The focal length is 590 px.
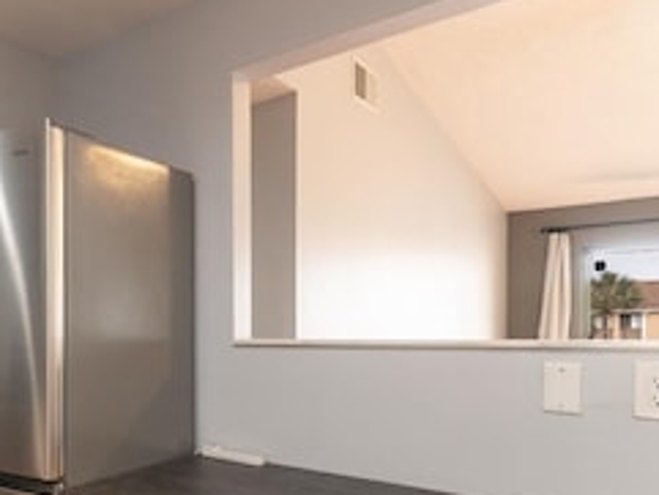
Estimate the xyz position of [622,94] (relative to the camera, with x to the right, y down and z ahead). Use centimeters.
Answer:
(149, -80, 418)

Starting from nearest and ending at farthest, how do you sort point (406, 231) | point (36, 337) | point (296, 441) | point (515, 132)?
1. point (36, 337)
2. point (296, 441)
3. point (406, 231)
4. point (515, 132)

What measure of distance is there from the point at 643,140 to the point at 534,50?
1.57 metres

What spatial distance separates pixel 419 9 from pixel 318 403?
114 cm

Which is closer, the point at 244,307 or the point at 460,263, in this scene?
the point at 244,307

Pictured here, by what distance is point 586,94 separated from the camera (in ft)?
13.7

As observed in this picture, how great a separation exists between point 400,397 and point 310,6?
1.21 m

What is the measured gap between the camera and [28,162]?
4.85ft

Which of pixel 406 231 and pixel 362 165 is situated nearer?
pixel 362 165

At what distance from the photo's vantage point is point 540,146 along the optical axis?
16.6 ft

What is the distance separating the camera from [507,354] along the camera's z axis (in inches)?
64.2

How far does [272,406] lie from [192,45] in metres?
1.30

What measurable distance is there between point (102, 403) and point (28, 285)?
1.33 feet

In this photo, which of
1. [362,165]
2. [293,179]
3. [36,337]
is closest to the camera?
[36,337]

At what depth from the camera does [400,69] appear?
3.96 metres

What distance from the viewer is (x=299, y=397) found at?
1838mm

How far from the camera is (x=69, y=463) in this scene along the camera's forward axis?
1.42 m

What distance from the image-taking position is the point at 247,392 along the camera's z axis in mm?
1917

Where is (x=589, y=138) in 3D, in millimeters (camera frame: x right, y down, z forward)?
(1554, -657, 4822)

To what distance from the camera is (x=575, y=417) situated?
1549 mm

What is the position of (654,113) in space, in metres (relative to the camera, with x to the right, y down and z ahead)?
(1.75, -0.72, 4.44)

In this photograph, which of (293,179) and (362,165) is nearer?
(293,179)

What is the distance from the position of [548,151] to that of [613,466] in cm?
390
